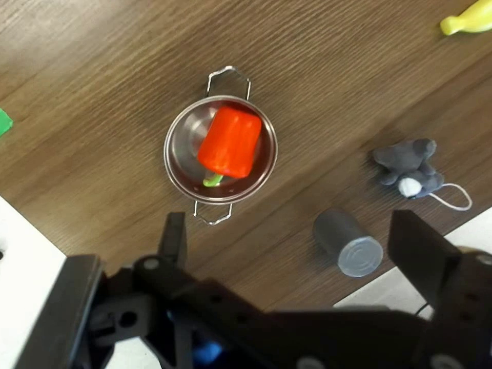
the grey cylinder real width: 0.04 m.
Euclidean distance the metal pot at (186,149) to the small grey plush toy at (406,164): 0.21 m.
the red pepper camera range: 0.32 m.
